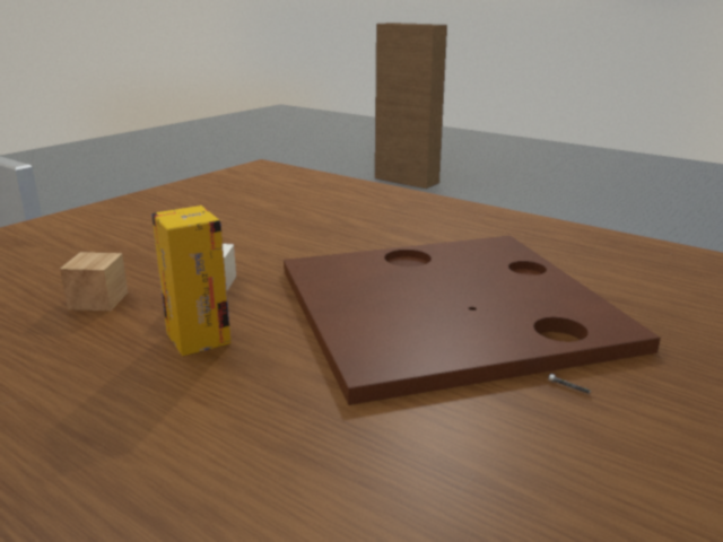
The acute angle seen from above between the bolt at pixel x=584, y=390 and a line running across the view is 39 deg.
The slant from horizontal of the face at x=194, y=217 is 0 deg.
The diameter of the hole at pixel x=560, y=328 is 0.035 m.
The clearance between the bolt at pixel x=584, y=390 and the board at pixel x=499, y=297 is 0.009 m.
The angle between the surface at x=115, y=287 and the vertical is 0 deg.
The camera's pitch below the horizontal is 23 deg.
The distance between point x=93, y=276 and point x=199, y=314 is 0.108 m.
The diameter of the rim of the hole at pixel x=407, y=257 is 0.040 m.
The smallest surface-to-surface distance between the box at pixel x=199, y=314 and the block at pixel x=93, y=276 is 0.062 m.
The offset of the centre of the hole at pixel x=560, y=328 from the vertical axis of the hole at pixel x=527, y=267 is 0.104 m.
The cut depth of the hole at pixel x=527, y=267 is 0.008 m.
